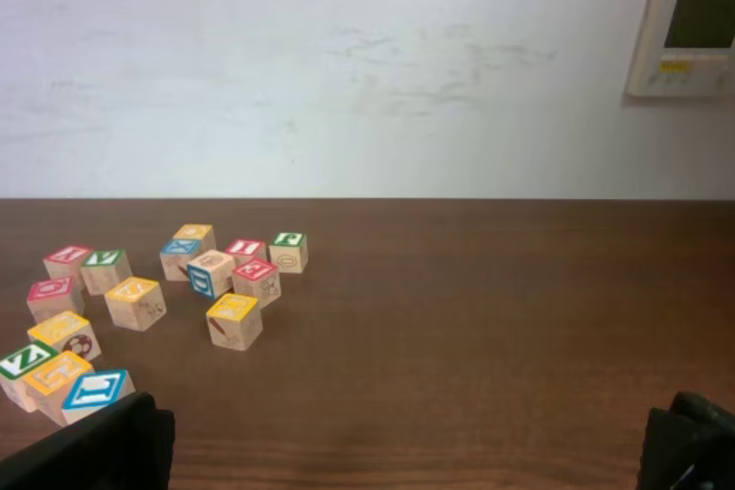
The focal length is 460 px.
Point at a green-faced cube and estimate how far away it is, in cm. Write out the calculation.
Position in the image: (10, 367)
Opposite edges: (9, 398), (30, 344)
Size in the image = sqrt((30 - 9)^2 + (398 - 344)^2) = 58 px
Real size: about 3.7 cm
Depth = focal length * real size / size in the image = 460 * 3.7 / 58 = 29.3 cm
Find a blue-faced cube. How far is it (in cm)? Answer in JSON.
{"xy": [101, 387], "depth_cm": 28.4}
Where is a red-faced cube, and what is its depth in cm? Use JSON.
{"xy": [54, 297], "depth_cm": 36.7}
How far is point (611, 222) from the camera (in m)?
0.576
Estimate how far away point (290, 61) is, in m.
0.539
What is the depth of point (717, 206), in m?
0.627
